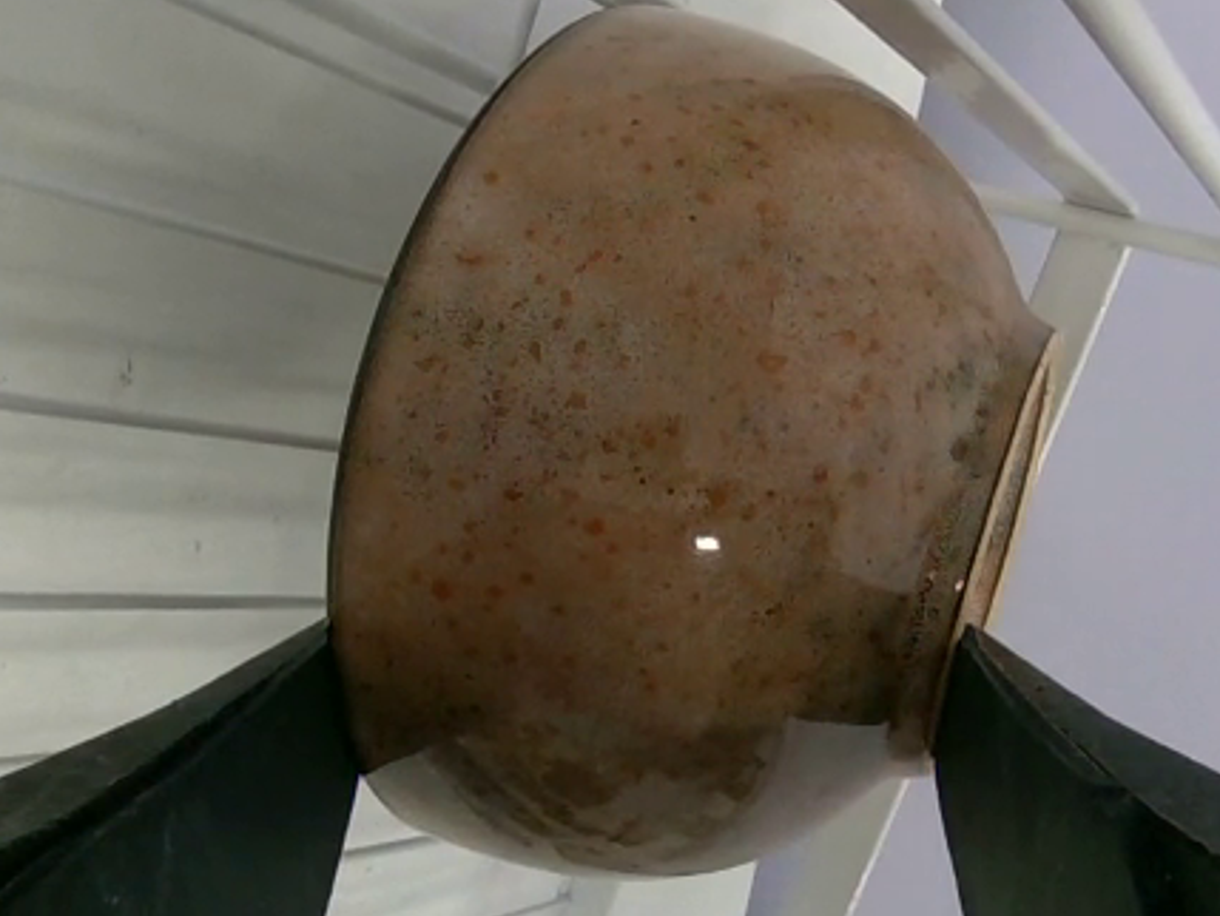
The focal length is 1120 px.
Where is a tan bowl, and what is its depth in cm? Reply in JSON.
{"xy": [703, 391], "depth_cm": 11.2}
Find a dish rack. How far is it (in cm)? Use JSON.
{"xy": [109, 112], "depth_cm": 17.3}
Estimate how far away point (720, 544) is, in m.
0.11
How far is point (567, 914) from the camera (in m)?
0.36
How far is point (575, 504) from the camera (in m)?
0.11
